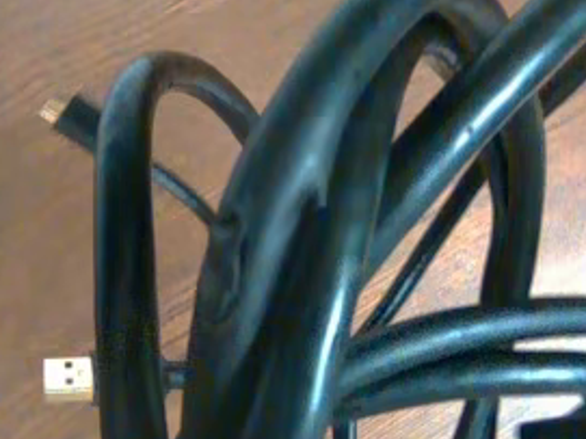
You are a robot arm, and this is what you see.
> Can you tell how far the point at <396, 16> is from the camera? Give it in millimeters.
78
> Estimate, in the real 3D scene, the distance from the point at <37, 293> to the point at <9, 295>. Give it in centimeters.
1.5
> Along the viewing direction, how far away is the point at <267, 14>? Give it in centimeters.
41.9
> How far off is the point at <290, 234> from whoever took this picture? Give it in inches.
2.8
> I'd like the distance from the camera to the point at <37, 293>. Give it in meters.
0.354
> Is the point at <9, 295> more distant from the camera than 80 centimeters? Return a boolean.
False
